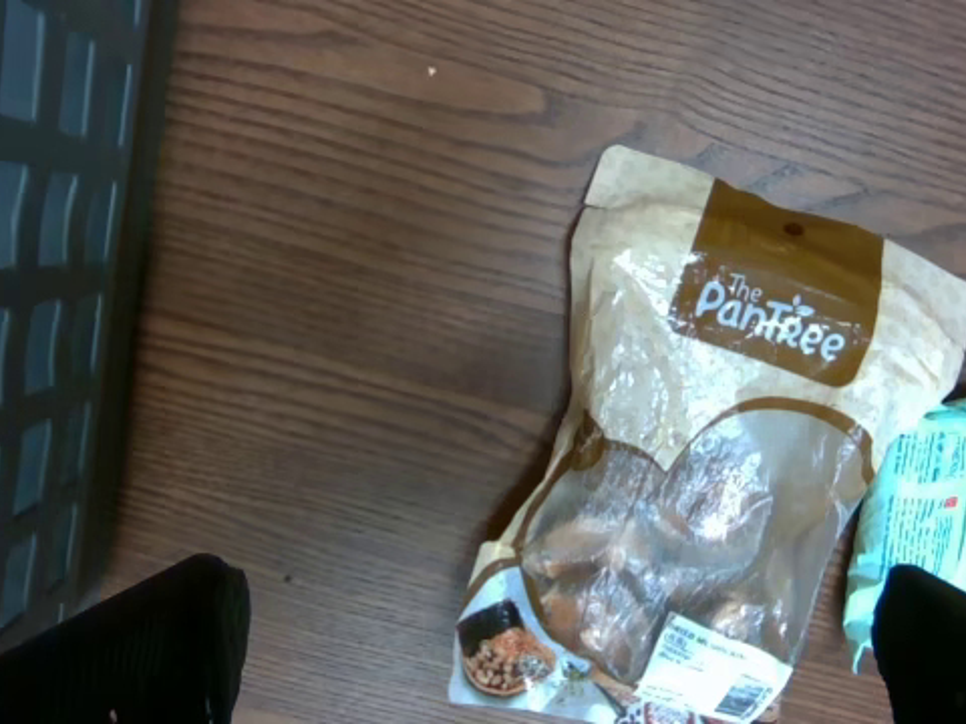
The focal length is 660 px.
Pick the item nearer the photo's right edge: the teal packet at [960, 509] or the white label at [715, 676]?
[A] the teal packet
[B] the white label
A
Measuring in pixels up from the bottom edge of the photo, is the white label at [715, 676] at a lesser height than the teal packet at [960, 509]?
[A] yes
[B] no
A
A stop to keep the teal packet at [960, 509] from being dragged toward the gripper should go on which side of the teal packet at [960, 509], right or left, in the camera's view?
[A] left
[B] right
A
